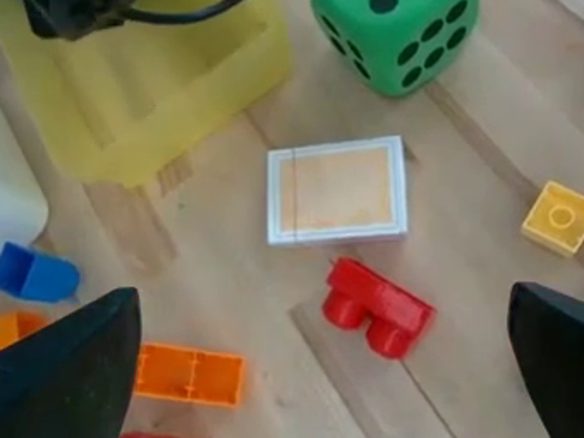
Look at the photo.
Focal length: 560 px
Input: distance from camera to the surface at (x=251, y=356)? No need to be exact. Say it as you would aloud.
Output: three hundred seventy-three millimetres
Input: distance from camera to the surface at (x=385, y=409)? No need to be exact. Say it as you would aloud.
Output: three hundred forty millimetres
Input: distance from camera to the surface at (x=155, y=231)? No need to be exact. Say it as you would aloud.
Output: four hundred nineteen millimetres
